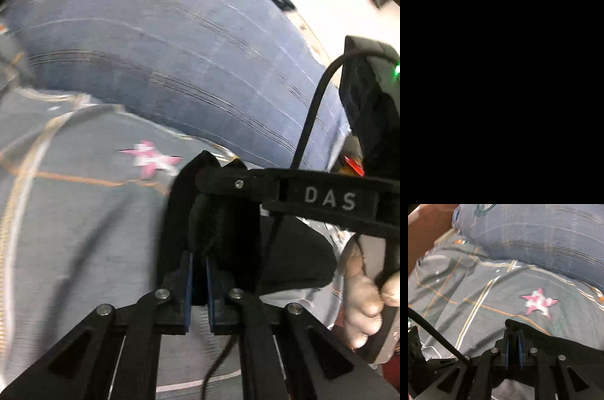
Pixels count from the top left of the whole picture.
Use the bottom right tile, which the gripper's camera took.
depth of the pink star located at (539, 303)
223 mm

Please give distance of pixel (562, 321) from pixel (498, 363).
191 mm

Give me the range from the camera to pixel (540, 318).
203 mm

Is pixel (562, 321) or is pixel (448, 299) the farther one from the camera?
pixel (448, 299)

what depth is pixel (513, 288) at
268 mm

